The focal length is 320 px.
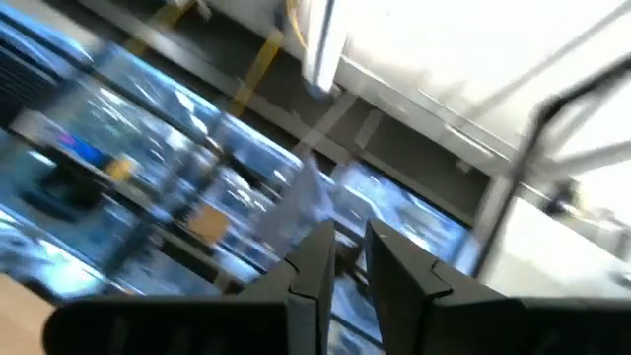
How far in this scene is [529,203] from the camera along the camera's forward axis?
10.500ft

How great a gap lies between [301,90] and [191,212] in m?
2.639

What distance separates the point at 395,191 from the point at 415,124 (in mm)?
818

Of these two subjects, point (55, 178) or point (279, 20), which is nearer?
point (55, 178)

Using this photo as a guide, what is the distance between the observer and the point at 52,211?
9.234 feet

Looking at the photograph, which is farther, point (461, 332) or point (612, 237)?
point (612, 237)

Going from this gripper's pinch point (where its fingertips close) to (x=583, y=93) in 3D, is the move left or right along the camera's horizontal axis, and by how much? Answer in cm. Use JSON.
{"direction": "right", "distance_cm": 66.1}

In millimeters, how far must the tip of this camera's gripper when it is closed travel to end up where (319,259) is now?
35

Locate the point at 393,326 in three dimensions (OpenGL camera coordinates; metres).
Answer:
(0.018, -0.035, -0.075)

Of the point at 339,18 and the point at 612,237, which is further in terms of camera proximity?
the point at 612,237

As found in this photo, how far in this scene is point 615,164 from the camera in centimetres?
265.0

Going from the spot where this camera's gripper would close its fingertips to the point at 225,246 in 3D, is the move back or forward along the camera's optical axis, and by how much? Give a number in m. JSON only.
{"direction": "forward", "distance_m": 1.209}

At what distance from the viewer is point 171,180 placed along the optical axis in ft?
10.541

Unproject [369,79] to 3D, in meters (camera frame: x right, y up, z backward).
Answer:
(0.550, 1.096, -3.444)

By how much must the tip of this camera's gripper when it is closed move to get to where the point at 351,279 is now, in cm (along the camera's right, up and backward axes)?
(6.1, -19.3, -57.5)

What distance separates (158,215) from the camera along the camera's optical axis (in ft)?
6.572

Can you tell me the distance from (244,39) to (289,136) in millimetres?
1251

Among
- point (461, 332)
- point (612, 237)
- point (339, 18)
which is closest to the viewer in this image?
point (461, 332)

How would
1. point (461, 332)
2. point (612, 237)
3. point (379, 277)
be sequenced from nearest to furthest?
point (461, 332) → point (379, 277) → point (612, 237)

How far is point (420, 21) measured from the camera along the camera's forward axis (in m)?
2.578

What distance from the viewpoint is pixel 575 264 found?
3097 millimetres

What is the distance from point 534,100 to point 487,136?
68.5 centimetres

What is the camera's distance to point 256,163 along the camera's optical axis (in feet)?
11.227

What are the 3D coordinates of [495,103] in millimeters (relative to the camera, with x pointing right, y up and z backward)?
(1610, 708, -2881)

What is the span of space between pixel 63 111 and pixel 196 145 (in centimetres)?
137.1

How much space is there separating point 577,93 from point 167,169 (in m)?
3.302

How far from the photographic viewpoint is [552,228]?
317.0 cm
